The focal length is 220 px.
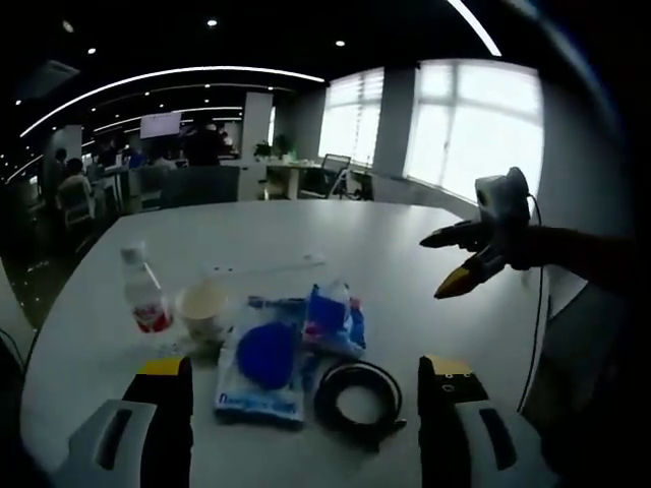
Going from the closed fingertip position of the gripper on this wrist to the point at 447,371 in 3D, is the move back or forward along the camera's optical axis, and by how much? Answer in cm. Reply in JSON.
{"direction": "back", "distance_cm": 4.6}

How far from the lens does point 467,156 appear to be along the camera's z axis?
174.6cm

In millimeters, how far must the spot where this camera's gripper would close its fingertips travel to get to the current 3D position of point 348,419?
163

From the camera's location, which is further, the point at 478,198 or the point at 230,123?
the point at 230,123

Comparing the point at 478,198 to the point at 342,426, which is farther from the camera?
the point at 478,198

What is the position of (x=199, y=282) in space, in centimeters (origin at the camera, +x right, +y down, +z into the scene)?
(-25.0, 5.0, 41.5)

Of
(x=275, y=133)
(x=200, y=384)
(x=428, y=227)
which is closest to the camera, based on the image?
(x=200, y=384)

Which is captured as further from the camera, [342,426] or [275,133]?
[275,133]

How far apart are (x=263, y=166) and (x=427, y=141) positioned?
2346 millimetres

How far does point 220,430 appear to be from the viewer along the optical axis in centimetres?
17.6

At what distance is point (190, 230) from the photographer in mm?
640

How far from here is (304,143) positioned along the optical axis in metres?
4.60

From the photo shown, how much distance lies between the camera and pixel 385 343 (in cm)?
32.8

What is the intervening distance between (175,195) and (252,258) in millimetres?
810

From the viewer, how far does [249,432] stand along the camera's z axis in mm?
183

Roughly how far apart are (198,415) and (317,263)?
41.8 cm

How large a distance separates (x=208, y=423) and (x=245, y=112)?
5.66m

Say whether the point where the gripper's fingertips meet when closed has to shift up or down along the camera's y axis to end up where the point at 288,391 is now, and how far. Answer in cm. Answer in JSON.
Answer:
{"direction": "down", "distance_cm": 11.7}

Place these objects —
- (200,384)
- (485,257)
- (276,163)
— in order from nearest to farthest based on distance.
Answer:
1. (485,257)
2. (200,384)
3. (276,163)

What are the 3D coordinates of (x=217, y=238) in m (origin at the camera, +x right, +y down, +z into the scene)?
(-0.297, -0.061, 0.600)

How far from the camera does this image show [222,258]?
0.51 metres

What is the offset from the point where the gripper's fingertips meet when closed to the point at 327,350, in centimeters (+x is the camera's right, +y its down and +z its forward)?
(1.8, 8.4, 17.4)

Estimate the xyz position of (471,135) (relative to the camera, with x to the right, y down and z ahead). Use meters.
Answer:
(1.687, -1.338, 1.607)

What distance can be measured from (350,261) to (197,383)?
1.458 ft

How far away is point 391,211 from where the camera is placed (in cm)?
105.0

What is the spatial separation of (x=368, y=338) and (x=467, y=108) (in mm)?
2670

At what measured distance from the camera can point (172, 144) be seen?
2.32 metres
